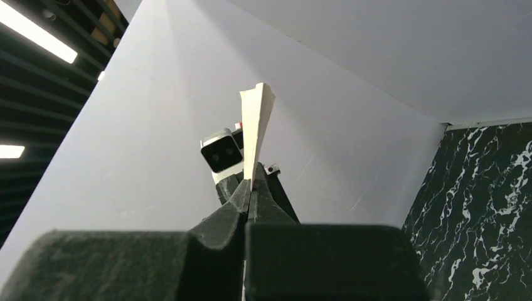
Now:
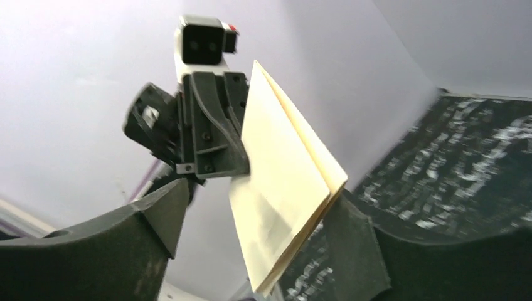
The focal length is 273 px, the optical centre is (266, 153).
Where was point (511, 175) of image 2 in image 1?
out of view
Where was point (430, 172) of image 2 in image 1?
[465, 212]
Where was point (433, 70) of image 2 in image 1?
[429, 111]
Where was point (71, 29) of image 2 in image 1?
[110, 175]
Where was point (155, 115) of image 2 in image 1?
hidden
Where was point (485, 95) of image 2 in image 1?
[485, 122]
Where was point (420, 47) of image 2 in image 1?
[409, 96]
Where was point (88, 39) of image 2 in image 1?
[123, 179]
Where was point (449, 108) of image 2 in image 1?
[460, 141]
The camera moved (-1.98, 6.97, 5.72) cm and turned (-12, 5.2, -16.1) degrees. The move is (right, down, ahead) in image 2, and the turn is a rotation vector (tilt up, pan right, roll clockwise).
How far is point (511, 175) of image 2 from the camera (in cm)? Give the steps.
Match in image 1: out of view, so can't triangulate
Estimated depth ~ 48.7 cm
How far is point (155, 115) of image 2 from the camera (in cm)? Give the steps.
Match in image 1: hidden, so can't triangulate
Estimated depth ~ 31.2 cm
